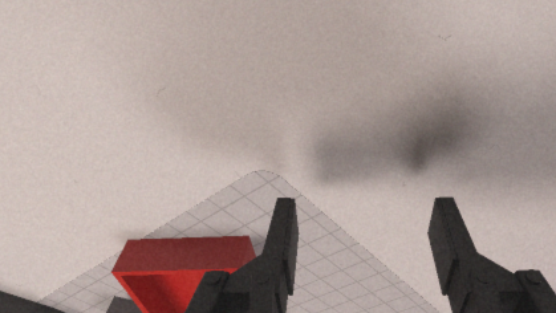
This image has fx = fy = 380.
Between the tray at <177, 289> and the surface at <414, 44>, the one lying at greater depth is the tray at <177, 289>.
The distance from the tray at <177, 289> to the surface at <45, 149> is one hundred fourteen millimetres.
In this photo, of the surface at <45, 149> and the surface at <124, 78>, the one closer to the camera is the surface at <124, 78>.
